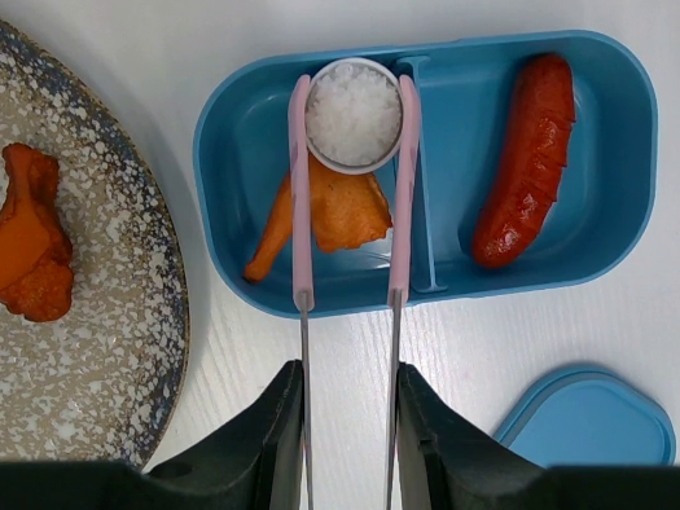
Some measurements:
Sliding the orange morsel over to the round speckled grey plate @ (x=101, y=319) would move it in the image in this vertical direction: down.
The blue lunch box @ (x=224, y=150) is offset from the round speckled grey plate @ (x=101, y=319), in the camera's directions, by 6.2 cm right, 7.5 cm up and 1.3 cm back.
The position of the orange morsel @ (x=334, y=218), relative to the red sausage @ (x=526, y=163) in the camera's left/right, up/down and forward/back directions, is 8.3 cm left, 2.4 cm down and 0.1 cm forward.
